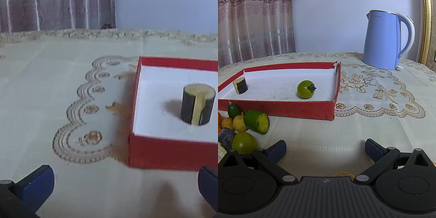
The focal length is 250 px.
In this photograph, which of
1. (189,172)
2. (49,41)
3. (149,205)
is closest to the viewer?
(149,205)

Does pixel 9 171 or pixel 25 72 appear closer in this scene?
pixel 9 171

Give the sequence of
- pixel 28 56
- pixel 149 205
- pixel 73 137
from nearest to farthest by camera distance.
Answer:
1. pixel 149 205
2. pixel 73 137
3. pixel 28 56

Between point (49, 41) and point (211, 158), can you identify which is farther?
point (49, 41)

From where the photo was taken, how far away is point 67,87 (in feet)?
1.144

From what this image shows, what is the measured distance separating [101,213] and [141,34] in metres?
0.499

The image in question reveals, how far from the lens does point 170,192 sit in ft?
0.608

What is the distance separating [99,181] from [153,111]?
117mm

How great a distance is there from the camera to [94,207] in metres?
0.176

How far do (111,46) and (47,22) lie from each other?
0.568m

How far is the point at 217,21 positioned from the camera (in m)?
1.086

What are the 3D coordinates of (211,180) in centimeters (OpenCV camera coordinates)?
(5.2, 3.7, 11.9)

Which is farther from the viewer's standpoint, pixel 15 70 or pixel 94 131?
pixel 15 70

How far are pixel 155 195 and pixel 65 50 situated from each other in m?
0.380

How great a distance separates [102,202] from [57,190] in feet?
0.126

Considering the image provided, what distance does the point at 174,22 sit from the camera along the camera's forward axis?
119.2cm

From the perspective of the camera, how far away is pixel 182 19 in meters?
1.165

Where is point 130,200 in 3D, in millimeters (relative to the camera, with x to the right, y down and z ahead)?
(15, 68, 181)

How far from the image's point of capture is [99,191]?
0.621 ft

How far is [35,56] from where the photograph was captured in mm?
472

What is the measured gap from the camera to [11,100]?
320 millimetres

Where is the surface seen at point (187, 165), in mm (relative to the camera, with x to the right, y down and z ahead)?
(64, 47, 197)

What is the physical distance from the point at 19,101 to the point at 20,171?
0.133 m
